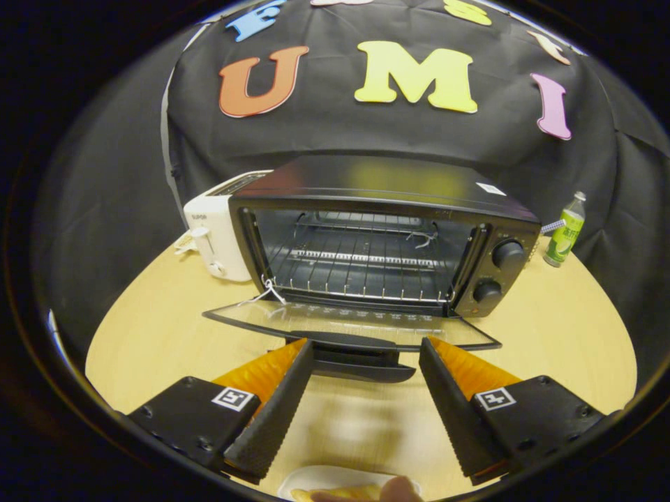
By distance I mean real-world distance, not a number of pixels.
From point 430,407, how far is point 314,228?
0.39 metres

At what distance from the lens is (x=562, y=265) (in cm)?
33.3

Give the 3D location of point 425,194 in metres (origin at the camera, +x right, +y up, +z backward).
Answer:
(0.083, 0.062, -0.197)

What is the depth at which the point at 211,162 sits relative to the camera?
633 mm

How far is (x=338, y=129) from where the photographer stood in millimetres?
530

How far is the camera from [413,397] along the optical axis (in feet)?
0.63

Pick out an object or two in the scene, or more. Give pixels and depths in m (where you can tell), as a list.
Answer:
- wooden table (545, 335): 0.210 m
- white plate (315, 481)

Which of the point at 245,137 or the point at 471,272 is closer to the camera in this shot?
the point at 471,272

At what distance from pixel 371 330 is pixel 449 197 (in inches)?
8.03

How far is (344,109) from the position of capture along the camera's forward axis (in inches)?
19.57

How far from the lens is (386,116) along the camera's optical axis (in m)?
0.49

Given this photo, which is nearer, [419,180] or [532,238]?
[532,238]

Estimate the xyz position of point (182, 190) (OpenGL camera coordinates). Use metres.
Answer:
(-0.616, 0.275, -0.726)

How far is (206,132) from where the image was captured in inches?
22.44

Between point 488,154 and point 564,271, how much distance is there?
41.2 centimetres

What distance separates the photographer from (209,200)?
31.2 cm

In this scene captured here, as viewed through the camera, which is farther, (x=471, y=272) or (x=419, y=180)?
(x=419, y=180)

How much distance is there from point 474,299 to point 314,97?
25.78 inches
